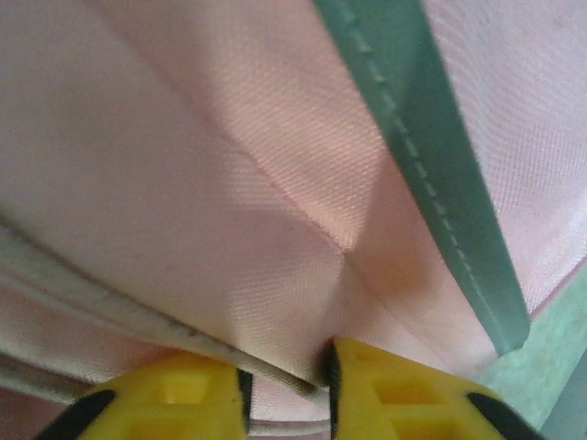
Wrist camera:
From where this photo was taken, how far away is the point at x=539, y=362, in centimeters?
48.2 centimeters.
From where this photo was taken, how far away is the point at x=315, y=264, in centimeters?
8.9 centimeters.
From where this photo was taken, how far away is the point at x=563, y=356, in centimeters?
53.9 centimeters.
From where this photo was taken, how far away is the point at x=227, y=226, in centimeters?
7.4 centimeters.
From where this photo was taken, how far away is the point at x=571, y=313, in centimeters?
50.2 centimeters.
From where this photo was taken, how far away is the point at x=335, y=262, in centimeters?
9.4 centimeters.
